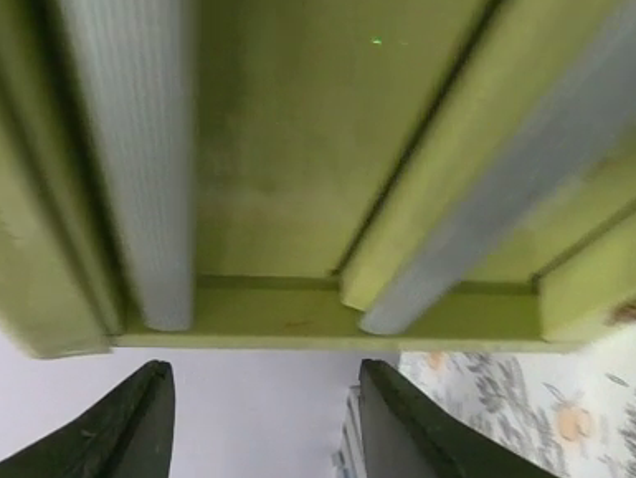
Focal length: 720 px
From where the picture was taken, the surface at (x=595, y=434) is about 22.1 cm away.
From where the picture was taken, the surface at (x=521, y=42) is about 10.1 cm away.
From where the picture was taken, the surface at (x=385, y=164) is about 15.0 cm away.
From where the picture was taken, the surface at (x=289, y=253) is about 19.5 cm away.
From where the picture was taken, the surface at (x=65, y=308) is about 16.3 cm away.
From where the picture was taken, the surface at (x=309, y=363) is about 55.0 cm away.
